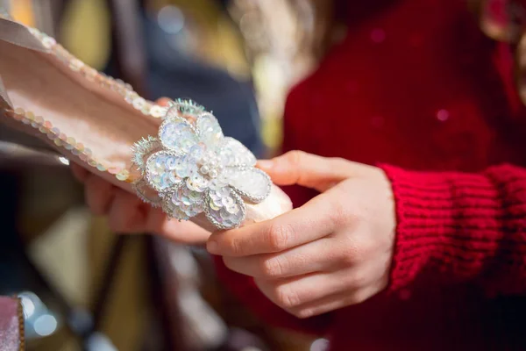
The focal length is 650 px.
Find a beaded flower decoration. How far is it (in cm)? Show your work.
Position in the image: (197, 168)
Edge pixels: (148, 137), (259, 202)
Size in pixels = √((259 - 148)² + (202 - 137)²) = 129 px
True size ≈ 7.0 cm
Depth = focal length × true size / size in pixels = 650 × 7.0 / 129 = 35.3 cm
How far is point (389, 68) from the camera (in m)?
0.479
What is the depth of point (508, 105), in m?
0.427
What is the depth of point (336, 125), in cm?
47.1
